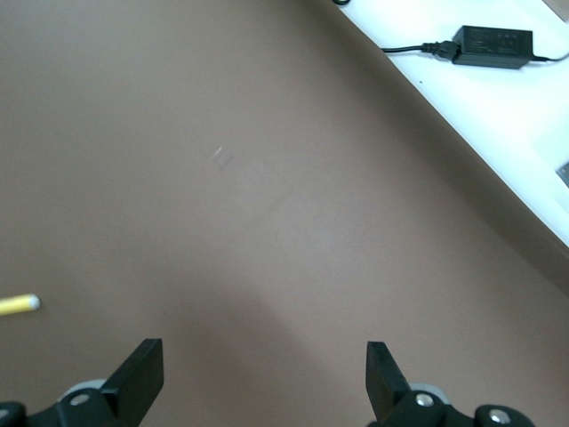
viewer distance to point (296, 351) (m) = 0.442
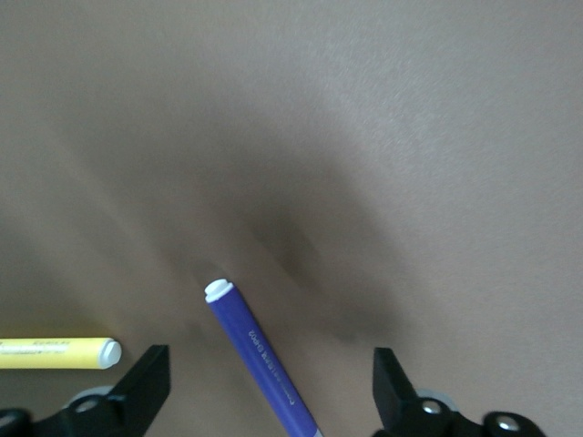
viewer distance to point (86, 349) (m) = 0.183
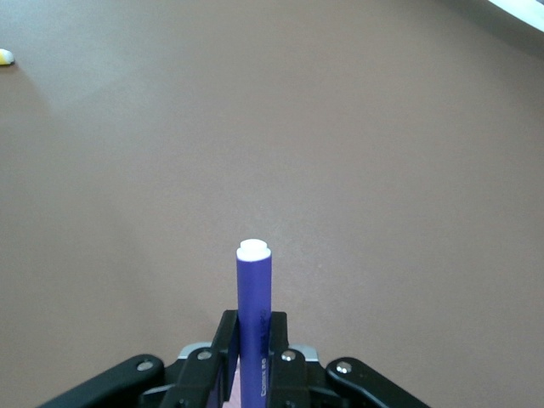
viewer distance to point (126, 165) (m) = 0.337
